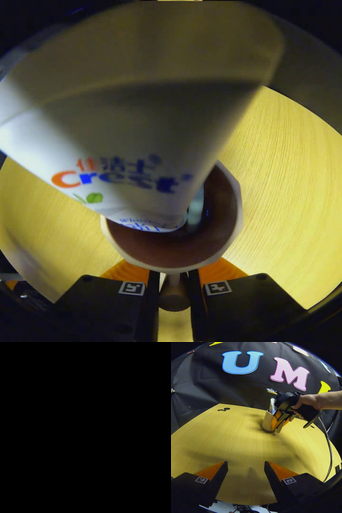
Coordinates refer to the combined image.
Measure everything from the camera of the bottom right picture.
<question>What's the depth of pixel (268,422) in this frame? (in inches)</question>
<answer>14.3 inches</answer>
<question>How far does the camera sit from pixel (278,449)? (in inches)</question>
<answer>11.5 inches</answer>
<question>How far off is pixel (192,464) from the beige cup seen at (267,421)? (in inches)</question>
<answer>14.6 inches</answer>
<question>What's the 3D distance pixel (255,424) to pixel (240,479)? (in inches)</question>
<answer>13.4 inches</answer>
<question>Identify the one closer to the camera: pixel (255,424) or the beige cup seen at (267,421).</question>
<answer>The beige cup seen at (267,421)</answer>
<question>Give me the range from the camera to pixel (240,479). (in inches)</question>
<answer>6.1 inches</answer>
<question>Tell me how far into the scene pixel (191,383) sits, measured from the camera. (in inches)</question>
<answer>13.9 inches</answer>
<question>what's the real distance pixel (278,449) to pixel (268,422)
(in inches)</question>
<answer>6.0 inches</answer>
